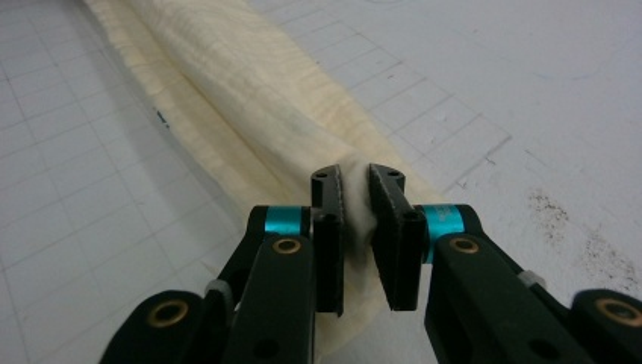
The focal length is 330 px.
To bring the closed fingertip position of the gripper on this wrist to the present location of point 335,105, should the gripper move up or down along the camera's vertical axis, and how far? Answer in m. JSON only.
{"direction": "up", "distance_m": 0.045}

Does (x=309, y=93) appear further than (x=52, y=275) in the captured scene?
Yes

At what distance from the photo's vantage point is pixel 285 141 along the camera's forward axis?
0.122 meters

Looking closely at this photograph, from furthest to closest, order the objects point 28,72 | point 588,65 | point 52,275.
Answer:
point 588,65 → point 28,72 → point 52,275

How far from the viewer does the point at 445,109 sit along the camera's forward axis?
0.180m

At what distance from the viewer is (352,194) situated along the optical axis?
100mm

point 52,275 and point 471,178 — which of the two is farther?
point 471,178

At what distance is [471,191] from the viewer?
14.8 cm

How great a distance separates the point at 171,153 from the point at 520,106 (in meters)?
0.187

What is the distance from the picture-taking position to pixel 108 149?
0.153m

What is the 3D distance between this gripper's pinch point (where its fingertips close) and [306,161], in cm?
1.9

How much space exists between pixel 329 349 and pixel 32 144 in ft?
0.535

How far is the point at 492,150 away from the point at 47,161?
210 millimetres

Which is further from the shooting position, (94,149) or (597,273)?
(94,149)

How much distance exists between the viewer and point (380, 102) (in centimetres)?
18.1

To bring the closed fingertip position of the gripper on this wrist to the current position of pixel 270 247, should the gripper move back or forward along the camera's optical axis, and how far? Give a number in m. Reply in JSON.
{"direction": "back", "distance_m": 0.047}

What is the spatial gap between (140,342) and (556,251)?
14.9 cm

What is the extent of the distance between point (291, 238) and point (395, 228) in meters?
0.024

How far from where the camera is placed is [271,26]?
215 mm

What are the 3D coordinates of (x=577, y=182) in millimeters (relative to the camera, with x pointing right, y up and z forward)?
(121, -1, 154)

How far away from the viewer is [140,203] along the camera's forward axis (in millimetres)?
137

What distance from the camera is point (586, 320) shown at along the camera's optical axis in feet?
0.168

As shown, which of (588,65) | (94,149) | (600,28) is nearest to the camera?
(94,149)

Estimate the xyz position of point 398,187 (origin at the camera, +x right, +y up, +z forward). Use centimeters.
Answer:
(2.1, -0.2, 8.7)

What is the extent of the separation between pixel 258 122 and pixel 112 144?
0.253 ft

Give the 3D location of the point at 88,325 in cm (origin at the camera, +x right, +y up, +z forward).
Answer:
(-7.7, -4.8, 10.9)

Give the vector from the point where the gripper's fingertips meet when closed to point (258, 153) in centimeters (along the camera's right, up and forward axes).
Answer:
(-3.4, 1.8, 2.1)
